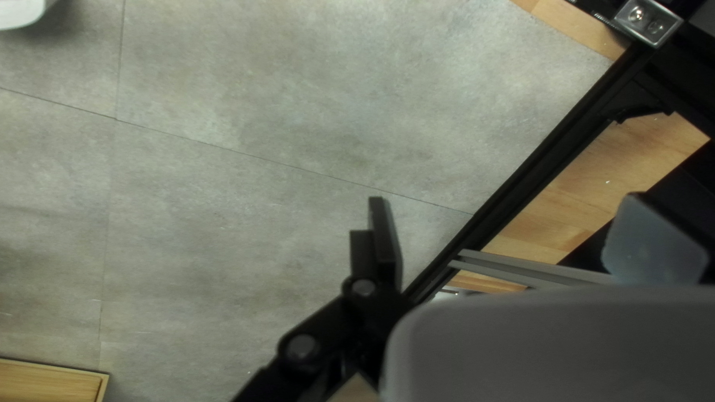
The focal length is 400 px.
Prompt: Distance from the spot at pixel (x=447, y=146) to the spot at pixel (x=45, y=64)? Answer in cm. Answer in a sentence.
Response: A straight line from the spot at pixel (x=45, y=64) to the spot at pixel (x=447, y=146) would be 27.2 cm long.

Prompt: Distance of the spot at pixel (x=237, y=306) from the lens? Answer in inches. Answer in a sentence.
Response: From where the picture was taken, the spot at pixel (x=237, y=306) is about 17.4 in away.

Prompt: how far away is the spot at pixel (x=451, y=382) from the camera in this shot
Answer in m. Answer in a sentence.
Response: The spot at pixel (x=451, y=382) sits 0.068 m from the camera.

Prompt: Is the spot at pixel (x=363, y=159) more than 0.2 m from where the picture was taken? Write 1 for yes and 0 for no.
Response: 1

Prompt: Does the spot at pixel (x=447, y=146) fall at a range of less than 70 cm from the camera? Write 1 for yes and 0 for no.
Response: 1

